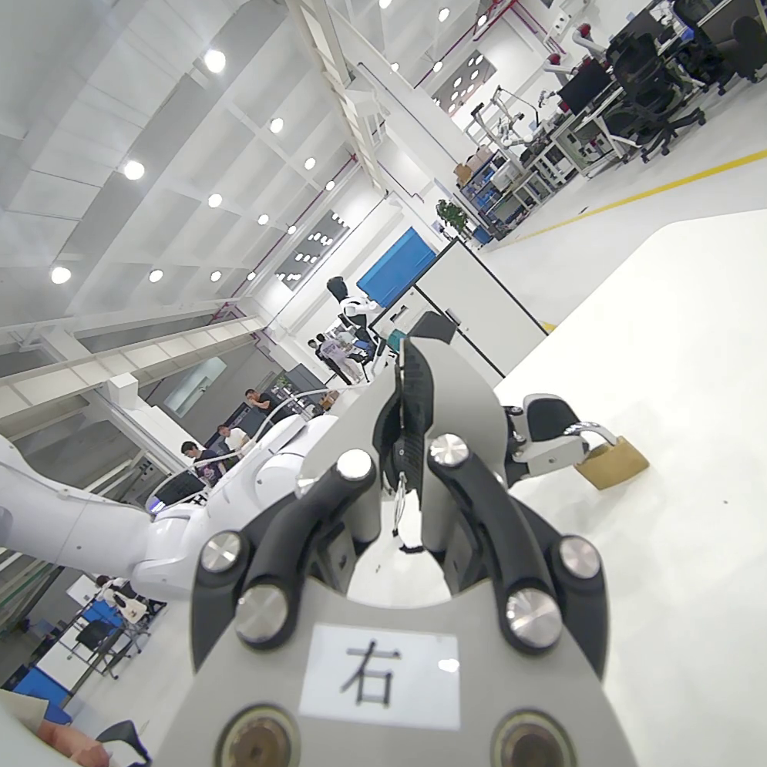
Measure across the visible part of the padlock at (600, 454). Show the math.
Real span ~ 4.1 cm
Edges: (581, 473), (619, 436)
Span in pixels = sqrt((619 - 581)**2 + (473 - 436)**2) = 53 px
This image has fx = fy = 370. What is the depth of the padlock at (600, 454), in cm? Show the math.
Distance from the camera = focal length * real span / span in pixels = 370 * 4.1 / 53 = 28.6 cm
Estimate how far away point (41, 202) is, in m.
2.906
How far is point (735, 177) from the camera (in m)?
1.914
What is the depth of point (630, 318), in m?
0.441
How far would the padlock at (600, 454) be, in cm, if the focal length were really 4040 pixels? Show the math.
Distance from the camera = focal length * real span / span in pixels = 4040 * 4.1 / 53 = 312.5 cm
